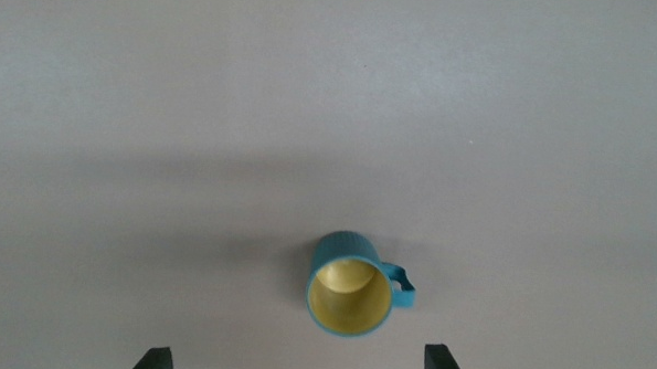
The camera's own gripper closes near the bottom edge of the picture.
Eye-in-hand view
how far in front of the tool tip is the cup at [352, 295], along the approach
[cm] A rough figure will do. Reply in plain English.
The approach depth from the fingertips to the cup at [352, 295] is about 31 cm.

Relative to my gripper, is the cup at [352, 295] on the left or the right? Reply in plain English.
Aligning the TCP with the cup at [352, 295] requires a shift to the right.

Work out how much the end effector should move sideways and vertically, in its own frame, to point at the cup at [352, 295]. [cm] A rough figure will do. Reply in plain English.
The sideways and vertical offset from the gripper's axis to the cup at [352, 295] is 4 cm to the right and 9 cm down.

